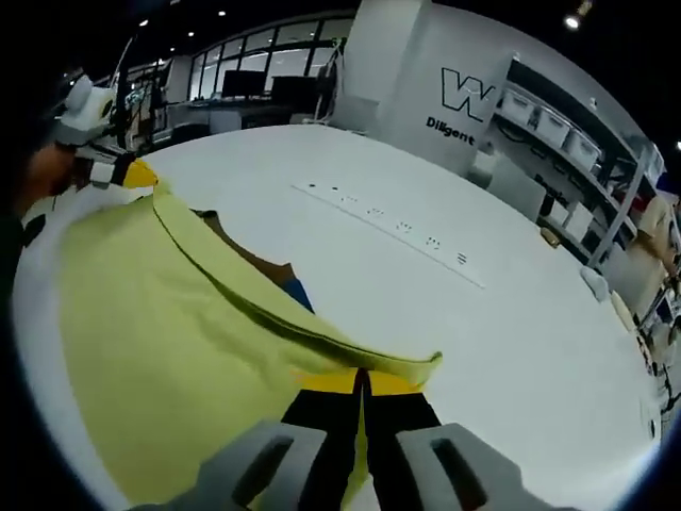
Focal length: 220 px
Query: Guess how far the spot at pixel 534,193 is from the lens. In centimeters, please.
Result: ~114.6 cm.
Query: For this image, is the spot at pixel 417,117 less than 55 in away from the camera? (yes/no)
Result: No.
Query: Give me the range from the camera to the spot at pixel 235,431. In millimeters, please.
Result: ~79 mm.
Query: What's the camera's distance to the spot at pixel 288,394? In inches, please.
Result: ~4.1 in.
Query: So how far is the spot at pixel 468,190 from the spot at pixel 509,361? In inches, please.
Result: ~22.2 in.
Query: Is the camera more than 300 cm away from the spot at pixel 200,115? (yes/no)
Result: No.
